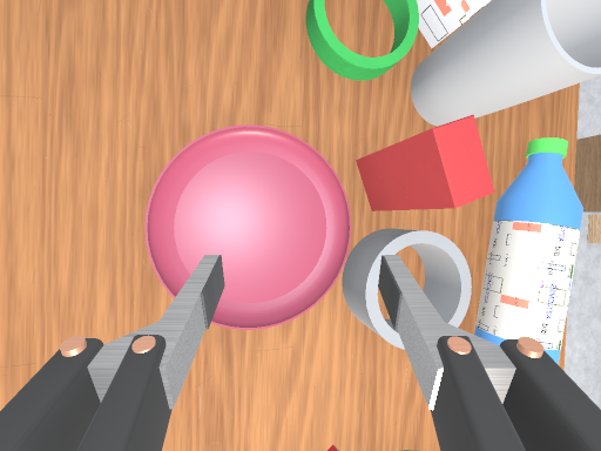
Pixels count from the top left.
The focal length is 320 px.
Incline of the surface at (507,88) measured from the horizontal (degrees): 88°
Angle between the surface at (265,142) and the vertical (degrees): 68°
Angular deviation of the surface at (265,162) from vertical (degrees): 90°
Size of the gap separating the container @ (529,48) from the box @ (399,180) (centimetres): 4.7 cm
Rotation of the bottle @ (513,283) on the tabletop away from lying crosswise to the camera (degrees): 80°
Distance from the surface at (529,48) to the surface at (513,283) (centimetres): 18.5 cm
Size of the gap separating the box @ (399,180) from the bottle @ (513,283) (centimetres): 9.1 cm
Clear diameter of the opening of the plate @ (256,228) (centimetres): 16.0 cm
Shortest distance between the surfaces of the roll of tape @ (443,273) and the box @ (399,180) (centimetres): 1.9 cm
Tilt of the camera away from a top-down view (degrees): 14°
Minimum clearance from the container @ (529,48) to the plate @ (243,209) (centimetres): 10.6 cm
